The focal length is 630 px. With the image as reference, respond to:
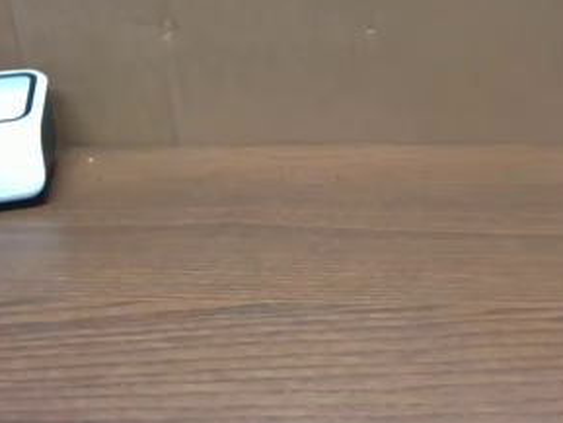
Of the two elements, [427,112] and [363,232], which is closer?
[363,232]

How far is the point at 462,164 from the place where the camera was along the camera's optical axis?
1.906ft

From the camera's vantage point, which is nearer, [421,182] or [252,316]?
[252,316]

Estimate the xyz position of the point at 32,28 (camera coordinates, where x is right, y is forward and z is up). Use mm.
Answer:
(-242, 610, 178)

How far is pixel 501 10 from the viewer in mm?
559

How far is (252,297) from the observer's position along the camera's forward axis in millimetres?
423

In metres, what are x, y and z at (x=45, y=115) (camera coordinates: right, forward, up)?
(-0.210, 0.566, 0.086)

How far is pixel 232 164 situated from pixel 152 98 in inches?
4.40

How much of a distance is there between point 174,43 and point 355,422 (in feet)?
1.35

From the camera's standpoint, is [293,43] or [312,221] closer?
[312,221]

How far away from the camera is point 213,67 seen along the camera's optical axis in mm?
613

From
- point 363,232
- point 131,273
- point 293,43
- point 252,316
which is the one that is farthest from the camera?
point 293,43

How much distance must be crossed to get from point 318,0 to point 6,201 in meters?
0.33

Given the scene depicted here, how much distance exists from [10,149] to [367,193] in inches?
11.72

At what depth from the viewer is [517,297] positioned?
408 millimetres

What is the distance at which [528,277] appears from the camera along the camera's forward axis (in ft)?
1.39

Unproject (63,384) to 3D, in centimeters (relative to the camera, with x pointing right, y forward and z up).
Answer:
(-12.1, 36.2, -9.6)

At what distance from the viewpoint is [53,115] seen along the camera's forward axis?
65.2 centimetres

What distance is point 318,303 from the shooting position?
0.41 meters

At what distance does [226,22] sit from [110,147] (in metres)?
0.18

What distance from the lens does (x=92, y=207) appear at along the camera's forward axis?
1.779 feet

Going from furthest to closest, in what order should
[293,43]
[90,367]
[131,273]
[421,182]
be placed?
[293,43] > [421,182] > [131,273] > [90,367]

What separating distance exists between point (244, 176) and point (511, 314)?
0.906 ft
